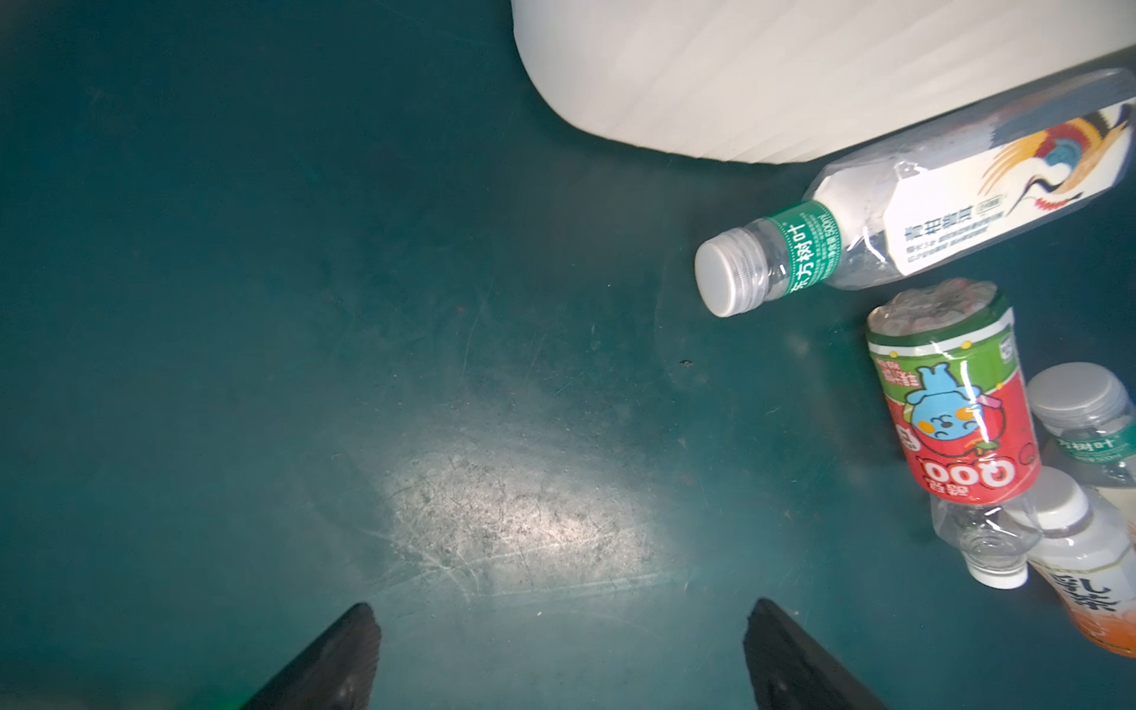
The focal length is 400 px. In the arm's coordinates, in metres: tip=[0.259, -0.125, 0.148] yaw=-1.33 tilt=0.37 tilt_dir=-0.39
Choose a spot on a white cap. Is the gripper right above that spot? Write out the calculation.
White cap: at (731, 270)
Going straight down, the gripper lands at: (509, 427)
Offset right in the image ≈ 0.107 m
Offset up in the image ≈ 0.080 m
Image right, in the arm's axes = (cos(yaw), sin(yaw)) = (cos(-1.33), sin(-1.33)) = (0.238, -0.971)
Image up, in the arm's axes = (-sin(yaw), cos(yaw)) = (0.971, 0.238)
Move = offset right · image right + offset up · image up = 0.107 · (0.238, -0.971) + 0.080 · (0.971, 0.238) = (0.103, -0.085) m
Goal = tip + move = (0.259, -0.125) + (0.103, -0.085) = (0.362, -0.210) m
Length of the move = √(0.103² + (-0.085)²) = 0.134 m
Lined up (within 0.02 m)? 0.134 ≥ 0.02, so no
